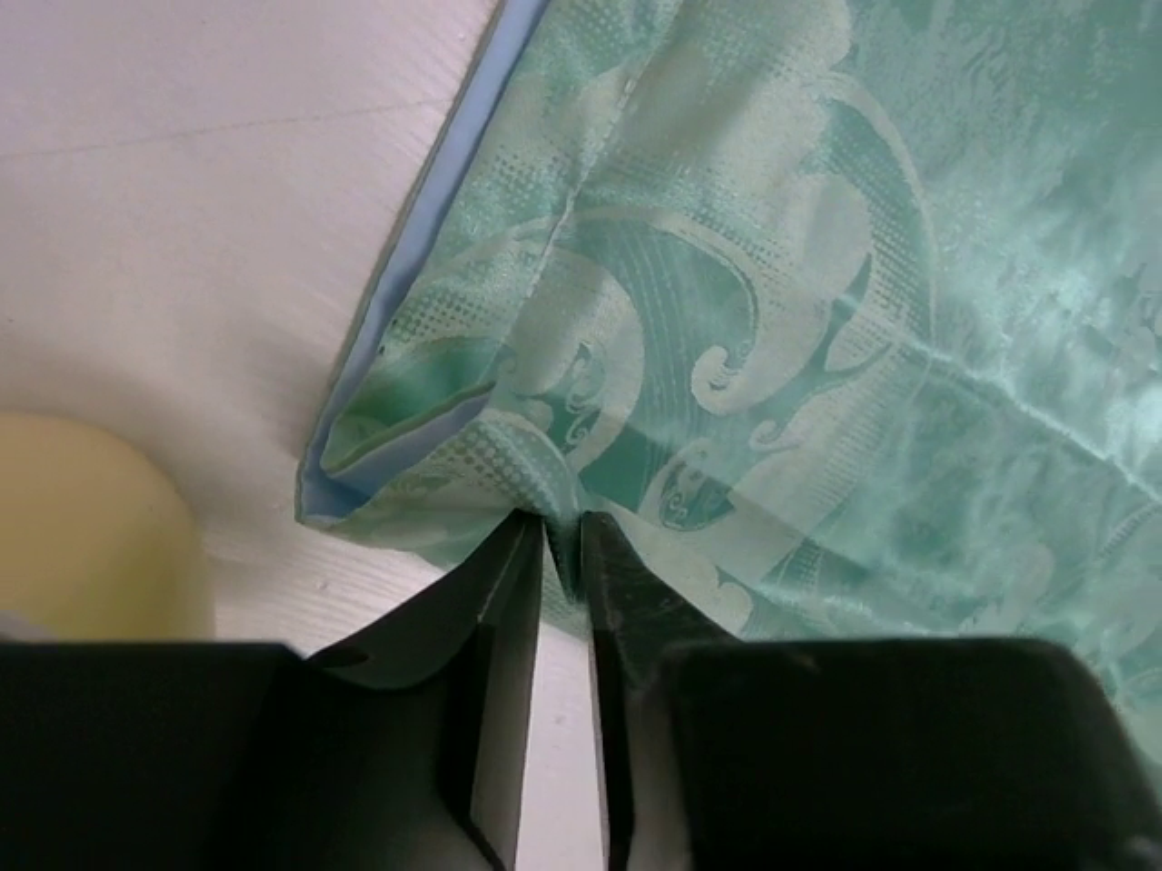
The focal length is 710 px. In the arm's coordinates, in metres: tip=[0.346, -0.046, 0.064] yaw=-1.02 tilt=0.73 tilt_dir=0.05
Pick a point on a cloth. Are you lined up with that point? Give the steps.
Cloth: at (785, 289)
Where the gripper would land if lowered vertically: (558, 523)
Error right in the picture ≈ 0.090 m
Error up in the picture ≈ 0.043 m
Picture right, in the arm's axes = (cos(yaw), sin(yaw)) = (cos(-1.02), sin(-1.02)) = (0.523, -0.852)
Picture up, in the arm's axes = (-sin(yaw), cos(yaw)) = (0.852, 0.523)
Move = error right × picture right + error up × picture up = 0.090 × (0.523, -0.852) + 0.043 × (0.852, 0.523) = (0.084, -0.054) m
New position = tip + move = (0.346, -0.046) + (0.084, -0.054) = (0.430, -0.100) m
Length of the move = √(0.084² + (-0.054)²) = 0.100 m
Lined up (within 0.02 m)? 0.100 ≥ 0.02, so no
